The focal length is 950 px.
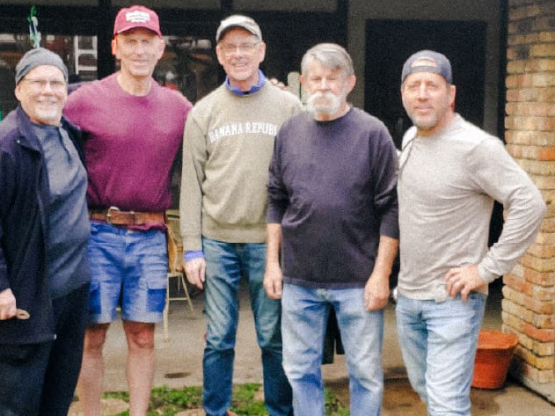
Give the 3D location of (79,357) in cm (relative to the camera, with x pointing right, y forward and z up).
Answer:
(-79, 376, -60)

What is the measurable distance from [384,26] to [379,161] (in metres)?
5.64

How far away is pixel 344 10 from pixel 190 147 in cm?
498

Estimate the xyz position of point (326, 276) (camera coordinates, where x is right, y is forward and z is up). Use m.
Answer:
(0.19, 3.80, -0.27)

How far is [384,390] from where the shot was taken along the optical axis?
17.9 ft

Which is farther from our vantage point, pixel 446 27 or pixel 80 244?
pixel 446 27

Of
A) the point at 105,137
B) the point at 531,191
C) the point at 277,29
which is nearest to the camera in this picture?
the point at 531,191

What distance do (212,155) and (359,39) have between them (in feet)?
17.3

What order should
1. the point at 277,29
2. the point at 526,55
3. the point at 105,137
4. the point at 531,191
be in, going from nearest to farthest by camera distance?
the point at 531,191 < the point at 105,137 < the point at 526,55 < the point at 277,29

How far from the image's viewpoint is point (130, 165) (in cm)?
404

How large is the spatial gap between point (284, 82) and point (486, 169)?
561 cm

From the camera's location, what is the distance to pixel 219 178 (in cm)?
410

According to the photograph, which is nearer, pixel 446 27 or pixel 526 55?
pixel 526 55

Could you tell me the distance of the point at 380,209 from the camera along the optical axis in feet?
12.4

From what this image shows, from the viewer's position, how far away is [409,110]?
342 centimetres

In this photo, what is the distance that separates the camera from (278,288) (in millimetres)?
3977

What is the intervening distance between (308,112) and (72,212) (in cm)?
102

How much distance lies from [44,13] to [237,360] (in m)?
3.88

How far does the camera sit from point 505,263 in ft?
10.8

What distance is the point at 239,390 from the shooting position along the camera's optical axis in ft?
17.7

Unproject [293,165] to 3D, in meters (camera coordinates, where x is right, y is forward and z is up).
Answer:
(0.06, 3.82, 0.17)

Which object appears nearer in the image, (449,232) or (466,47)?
(449,232)

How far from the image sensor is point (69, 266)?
3598 mm
